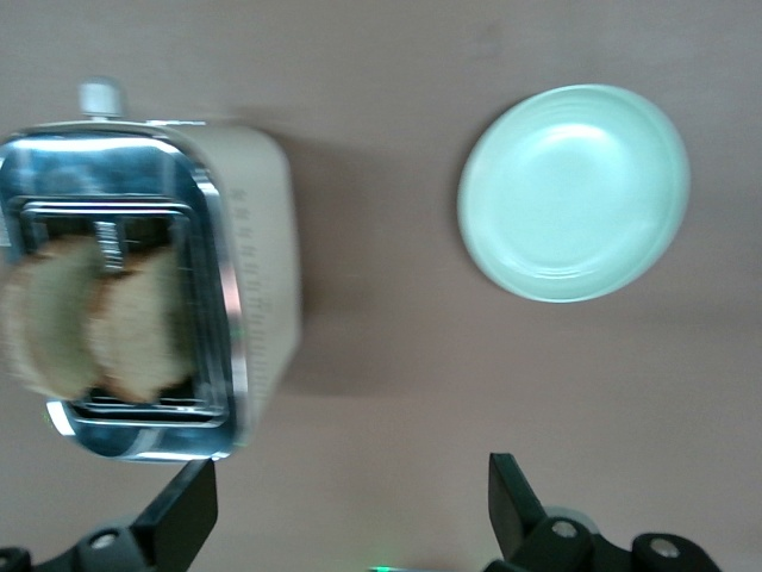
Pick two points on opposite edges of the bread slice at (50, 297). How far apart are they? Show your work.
True size ≈ 9.8 cm
Opposite edges: (48, 394), (52, 242)
Size in pixels = √((52 − 48)² + (394 − 242)²) = 152 px
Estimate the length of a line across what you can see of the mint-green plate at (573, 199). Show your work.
True size ≈ 19.9 cm
Opposite edges: (573, 86), (573, 300)
Size in pixels = 300 − 86 = 214 px
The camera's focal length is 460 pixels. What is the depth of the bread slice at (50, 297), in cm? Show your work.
Depth = focal length × true size ÷ size in pixels = 460 × 9.8 ÷ 152 = 29.7 cm
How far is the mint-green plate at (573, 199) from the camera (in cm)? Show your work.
Depth = focal length × true size ÷ size in pixels = 460 × 19.9 ÷ 214 = 42.8 cm
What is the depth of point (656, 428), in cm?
52.6
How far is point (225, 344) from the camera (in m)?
0.318
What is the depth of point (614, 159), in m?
0.422
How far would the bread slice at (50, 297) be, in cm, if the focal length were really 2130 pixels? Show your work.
Depth = focal length × true size ÷ size in pixels = 2130 × 9.8 ÷ 152 = 137.3 cm
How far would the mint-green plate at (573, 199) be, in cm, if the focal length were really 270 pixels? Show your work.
Depth = focal length × true size ÷ size in pixels = 270 × 19.9 ÷ 214 = 25.1 cm
